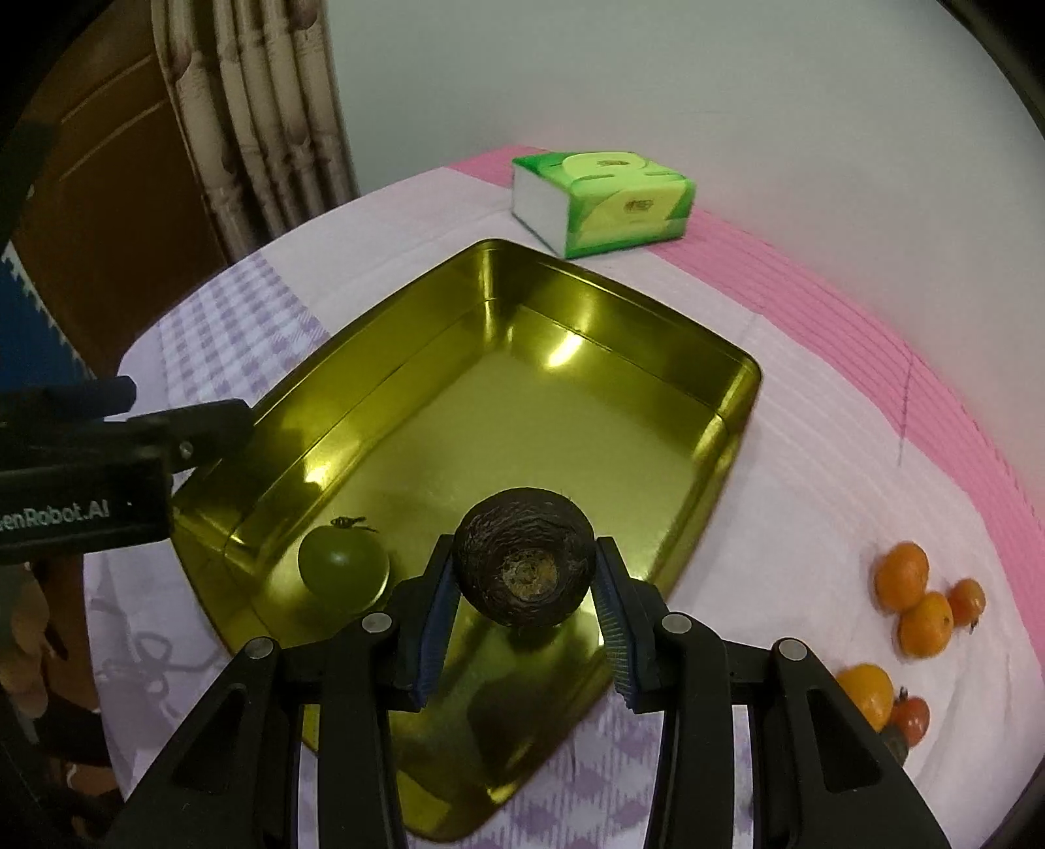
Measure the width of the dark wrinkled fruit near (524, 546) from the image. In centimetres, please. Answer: 3.8
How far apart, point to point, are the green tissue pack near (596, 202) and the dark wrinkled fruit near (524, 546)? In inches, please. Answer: 10.0
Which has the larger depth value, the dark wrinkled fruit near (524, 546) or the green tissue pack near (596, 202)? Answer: green tissue pack
